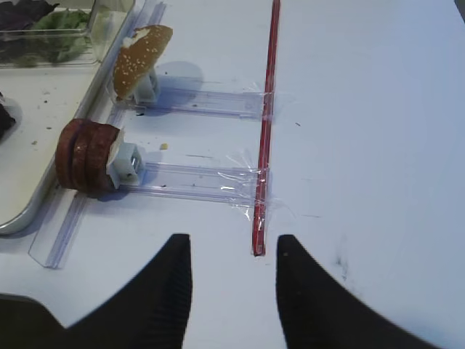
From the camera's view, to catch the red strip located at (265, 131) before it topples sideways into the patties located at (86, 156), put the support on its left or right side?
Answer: left
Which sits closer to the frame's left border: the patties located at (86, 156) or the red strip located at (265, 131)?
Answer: the patties
